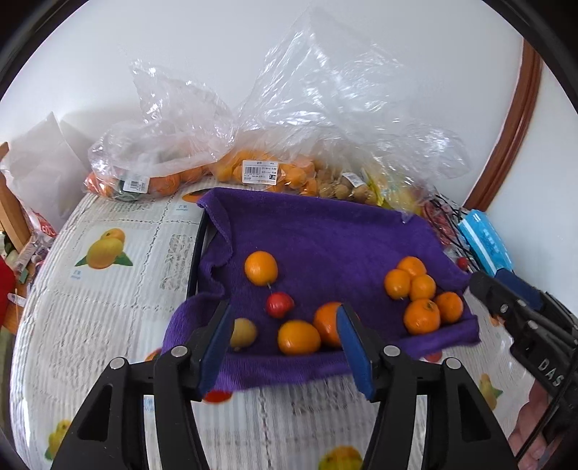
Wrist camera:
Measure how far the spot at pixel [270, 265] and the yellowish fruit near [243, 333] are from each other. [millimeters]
70mm.
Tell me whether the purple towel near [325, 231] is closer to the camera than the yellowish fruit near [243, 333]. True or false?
False.
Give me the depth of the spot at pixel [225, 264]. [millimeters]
229mm.
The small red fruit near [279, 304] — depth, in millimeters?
190mm.
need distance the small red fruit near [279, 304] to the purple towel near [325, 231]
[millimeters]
144mm.
